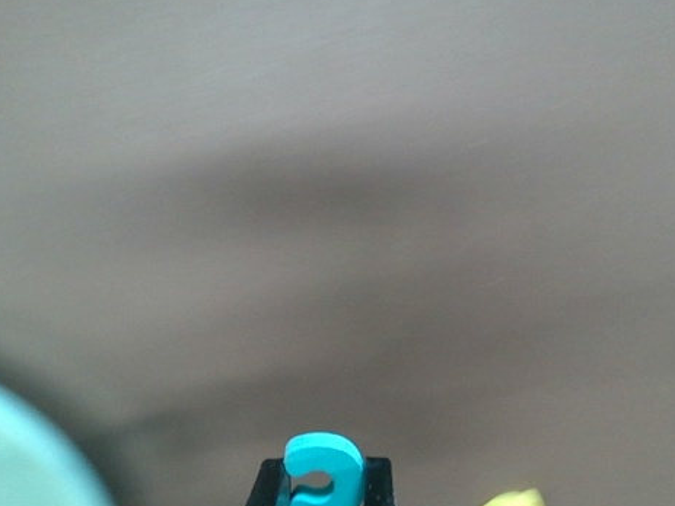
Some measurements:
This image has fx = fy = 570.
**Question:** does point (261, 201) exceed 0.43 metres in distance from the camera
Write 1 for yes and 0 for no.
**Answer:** 0

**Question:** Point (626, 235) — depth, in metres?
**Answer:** About 0.208 metres.

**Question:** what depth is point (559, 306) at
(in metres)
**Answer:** About 0.212 metres.

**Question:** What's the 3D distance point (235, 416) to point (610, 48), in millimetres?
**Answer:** About 189 millimetres.

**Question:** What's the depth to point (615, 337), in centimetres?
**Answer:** About 21.7 centimetres.

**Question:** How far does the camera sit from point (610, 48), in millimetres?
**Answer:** About 193 millimetres.

